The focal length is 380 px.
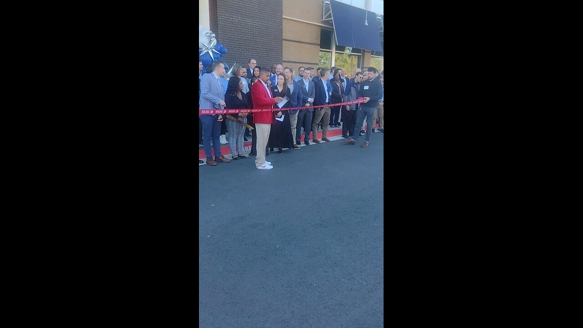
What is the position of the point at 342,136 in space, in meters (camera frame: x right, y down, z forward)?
(1.39, -0.74, 10.26)

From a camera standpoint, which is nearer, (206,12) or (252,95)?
(252,95)

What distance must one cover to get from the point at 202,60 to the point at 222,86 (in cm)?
207

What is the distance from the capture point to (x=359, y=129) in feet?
29.8

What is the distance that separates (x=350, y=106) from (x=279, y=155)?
323 centimetres

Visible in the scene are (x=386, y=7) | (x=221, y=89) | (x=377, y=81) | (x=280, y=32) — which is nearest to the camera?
(x=386, y=7)

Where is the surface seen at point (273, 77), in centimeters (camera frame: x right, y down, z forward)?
(-43, -205, 891)

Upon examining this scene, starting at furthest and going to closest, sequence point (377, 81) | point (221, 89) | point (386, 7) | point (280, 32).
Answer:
point (280, 32) → point (377, 81) → point (221, 89) → point (386, 7)

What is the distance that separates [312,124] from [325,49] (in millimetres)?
5348

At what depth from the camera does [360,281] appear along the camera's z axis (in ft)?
9.00

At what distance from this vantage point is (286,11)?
11867 mm

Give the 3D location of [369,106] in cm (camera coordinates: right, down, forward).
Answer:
(184, -137, 891)

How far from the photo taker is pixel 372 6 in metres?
14.8

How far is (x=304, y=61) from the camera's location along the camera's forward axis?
12828 mm

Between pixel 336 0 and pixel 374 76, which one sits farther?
pixel 336 0

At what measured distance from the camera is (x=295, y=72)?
41.6 feet

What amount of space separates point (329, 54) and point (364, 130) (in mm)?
3759

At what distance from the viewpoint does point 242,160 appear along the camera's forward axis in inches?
281

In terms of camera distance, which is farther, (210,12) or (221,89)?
(210,12)

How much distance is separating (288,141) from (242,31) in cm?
433

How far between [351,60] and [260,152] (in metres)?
9.58

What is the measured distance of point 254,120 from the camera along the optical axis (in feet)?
22.1

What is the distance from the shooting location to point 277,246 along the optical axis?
3357mm
